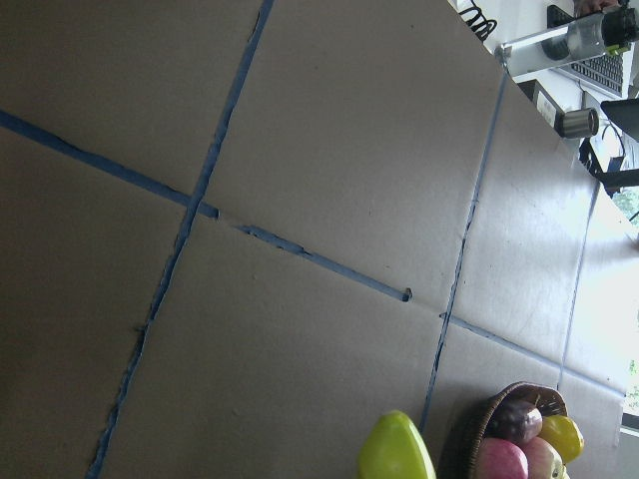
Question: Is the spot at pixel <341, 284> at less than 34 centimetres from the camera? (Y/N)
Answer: N

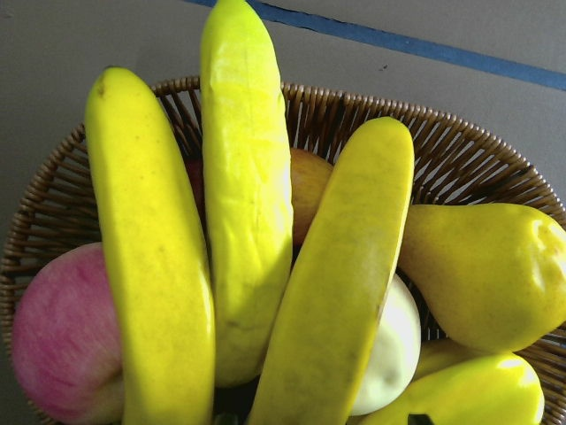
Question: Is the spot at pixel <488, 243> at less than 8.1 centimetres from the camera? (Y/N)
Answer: N

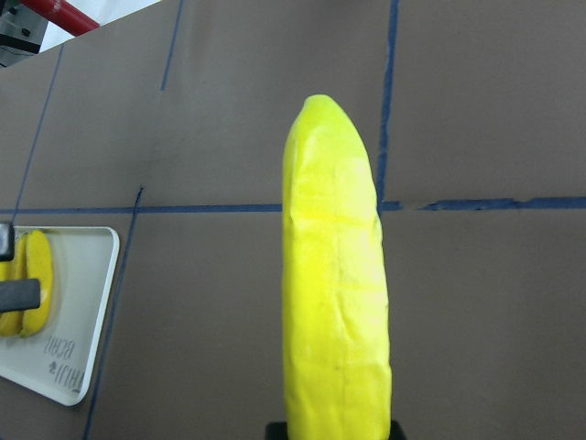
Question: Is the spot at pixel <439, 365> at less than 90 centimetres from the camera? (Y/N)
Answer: Y

